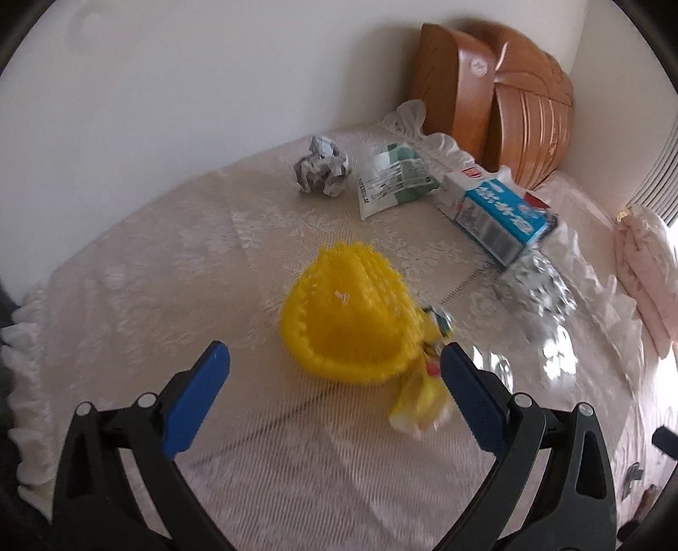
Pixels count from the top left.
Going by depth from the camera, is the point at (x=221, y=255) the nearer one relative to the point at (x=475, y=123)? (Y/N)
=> Y.
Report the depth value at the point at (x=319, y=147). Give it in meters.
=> It's 0.230 meters away.
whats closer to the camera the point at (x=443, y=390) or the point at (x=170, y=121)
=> The nearer one is the point at (x=443, y=390).
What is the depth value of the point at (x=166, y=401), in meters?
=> That's 0.065 meters.
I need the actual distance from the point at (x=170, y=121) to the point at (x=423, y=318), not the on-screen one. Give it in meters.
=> Just about 0.314 meters.
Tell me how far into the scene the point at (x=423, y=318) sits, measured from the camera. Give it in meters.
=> 0.149 meters from the camera.
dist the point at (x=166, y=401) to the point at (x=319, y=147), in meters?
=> About 0.236 meters, straight-line.
